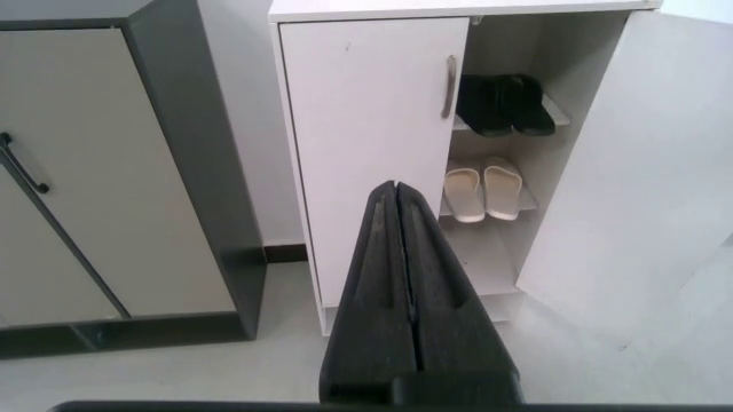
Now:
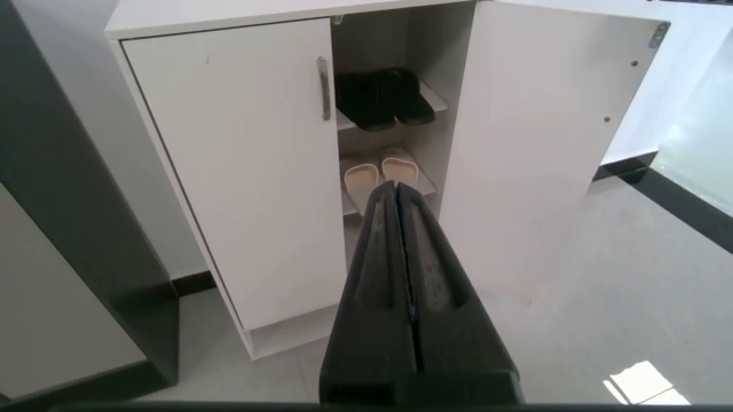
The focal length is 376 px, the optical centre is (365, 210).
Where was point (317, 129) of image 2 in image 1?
[432, 128]
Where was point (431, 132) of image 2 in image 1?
[544, 146]
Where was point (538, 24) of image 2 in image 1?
[704, 42]
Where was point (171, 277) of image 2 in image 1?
[264, 243]
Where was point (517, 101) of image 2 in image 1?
[656, 125]
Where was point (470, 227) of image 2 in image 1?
[569, 251]
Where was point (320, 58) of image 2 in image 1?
[451, 57]
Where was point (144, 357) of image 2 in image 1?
[234, 309]
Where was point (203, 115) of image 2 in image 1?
[332, 98]
